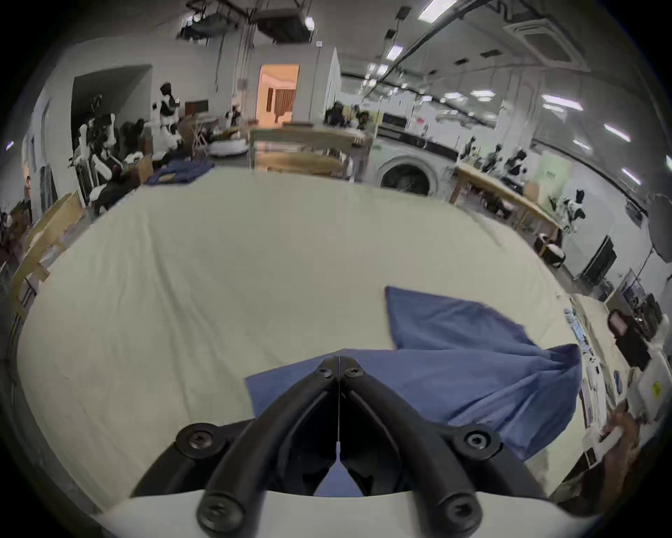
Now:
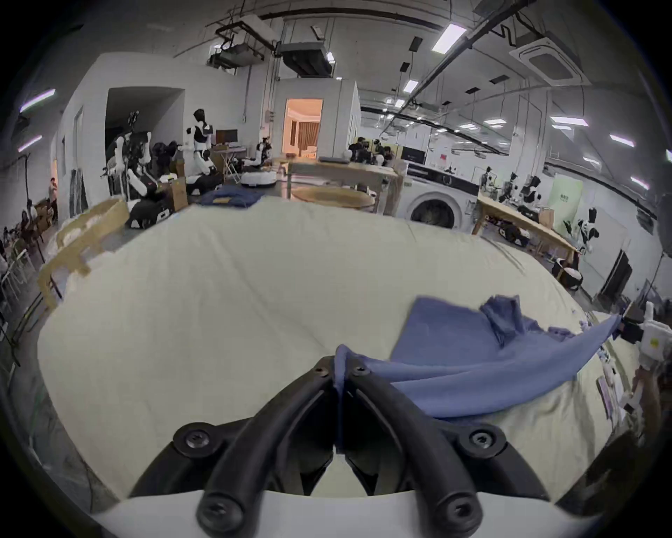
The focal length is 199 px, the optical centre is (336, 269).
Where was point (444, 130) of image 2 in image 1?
[429, 99]
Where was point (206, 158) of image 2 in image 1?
[173, 132]
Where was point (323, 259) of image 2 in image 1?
[251, 236]
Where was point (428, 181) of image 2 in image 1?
[400, 144]
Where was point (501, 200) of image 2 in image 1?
[484, 170]
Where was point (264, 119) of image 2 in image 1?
[236, 87]
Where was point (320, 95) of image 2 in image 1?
[297, 62]
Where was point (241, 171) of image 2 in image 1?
[210, 142]
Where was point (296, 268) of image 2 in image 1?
[217, 250]
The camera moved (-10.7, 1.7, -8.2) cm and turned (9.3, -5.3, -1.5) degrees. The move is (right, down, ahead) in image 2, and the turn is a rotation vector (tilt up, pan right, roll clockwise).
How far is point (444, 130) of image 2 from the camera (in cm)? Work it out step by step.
In image 1: (429, 99)
Lens distortion: too large to triangulate
Depth ≈ 560.6 cm
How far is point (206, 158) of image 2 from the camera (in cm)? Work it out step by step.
In image 1: (173, 132)
Lens distortion: too large to triangulate
Depth ≈ 256.7 cm
